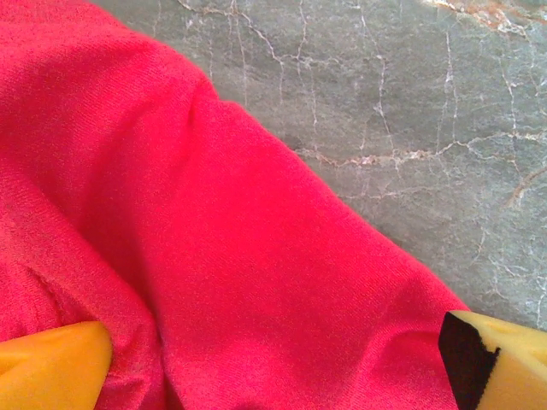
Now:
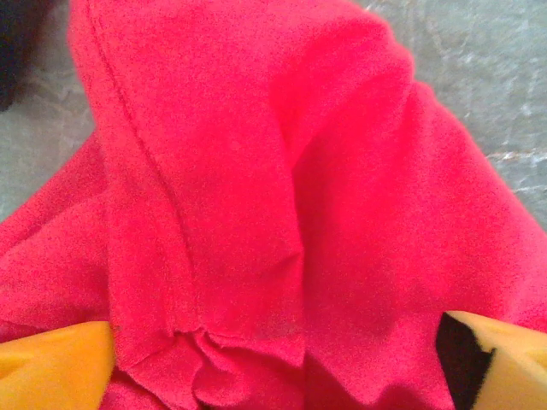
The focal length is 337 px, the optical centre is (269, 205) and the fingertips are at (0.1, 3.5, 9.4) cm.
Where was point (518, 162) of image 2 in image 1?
[379, 166]
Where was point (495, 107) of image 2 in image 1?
[345, 110]
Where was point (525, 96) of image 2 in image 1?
[375, 95]
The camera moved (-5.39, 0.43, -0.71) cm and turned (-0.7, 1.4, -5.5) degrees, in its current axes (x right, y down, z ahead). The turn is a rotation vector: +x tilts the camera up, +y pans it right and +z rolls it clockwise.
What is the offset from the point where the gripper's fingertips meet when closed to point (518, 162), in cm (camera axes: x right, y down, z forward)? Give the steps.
In image 1: (379, 166)
Lens distortion: small
Without the rotation = (379, 166) rotated by (0.7, -1.4, 5.5) degrees = (374, 172)
Parallax in x = 374 - 518 = -144 px
Pixels from centre = 374 - 269 = 105 px
Depth = (focal length · move right - pixels from centre · move ahead) / parallax = (337 · (-5.39) - 105 · (-0.71)) / (-144) = (-1816.43 - (-74.55)) / (-144) = -1741.88 / (-144) = 12.1 cm
Right of the camera = (x - centre x) · depth / focal length = (518 - 269) · 12.1 / 337 = 8.9 cm
Down from the camera = (y - centre y) · depth / focal length = (162 - 205) · 12.1 / 337 = -1.5 cm
Offset = (right, down, depth) - fingertips = (8.9, -1.5, 12.1) - (0.1, 3.5, 9.4) = (8.8, -5.0, 2.7) cm
Would the fingertips close on that exact spot? no
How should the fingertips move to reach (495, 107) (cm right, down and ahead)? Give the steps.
In image 1: (345, 110)
Lens distortion: small
Without the rotation = (345, 110) rotated by (0.7, -1.4, 5.5) degrees = (346, 113)
Parallax in x = 346 - 495 = -149 px
Pixels from centre = 346 - 269 = 77 px
Depth = (focal length · move right - pixels from centre · move ahead) / parallax = (337 · (-5.39) - 77 · (-0.71)) / (-149) = (-1816.43 - (-54.67)) / (-149) = -1761.76 / (-149) = 11.8 cm
Right of the camera = (x - centre x) · depth / focal length = (495 - 269) · 11.8 / 337 = 7.9 cm
Down from the camera = (y - centre y) · depth / focal length = (107 - 205) · 11.8 / 337 = -3.4 cm
Offset = (right, down, depth) - fingertips = (7.9, -3.4, 11.8) - (0.1, 3.5, 9.4) = (7.8, -6.9, 2.4) cm
Would the fingertips close on that exact spot? no
